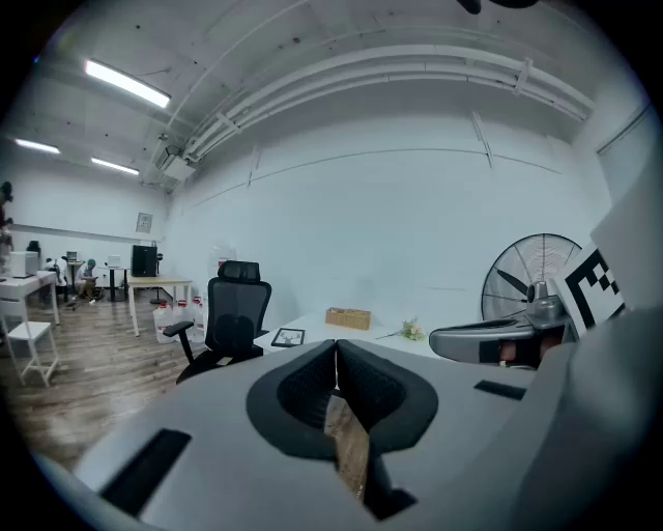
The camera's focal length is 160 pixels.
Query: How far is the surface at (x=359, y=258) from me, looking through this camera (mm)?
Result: 1139mm
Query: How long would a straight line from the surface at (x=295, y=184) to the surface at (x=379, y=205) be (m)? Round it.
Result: 0.85m
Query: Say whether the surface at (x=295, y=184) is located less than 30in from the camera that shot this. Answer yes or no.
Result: no
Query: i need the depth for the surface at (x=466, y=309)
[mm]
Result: 839mm
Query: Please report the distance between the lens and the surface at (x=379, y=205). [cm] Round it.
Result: 110cm
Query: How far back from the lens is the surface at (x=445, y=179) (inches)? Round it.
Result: 36in
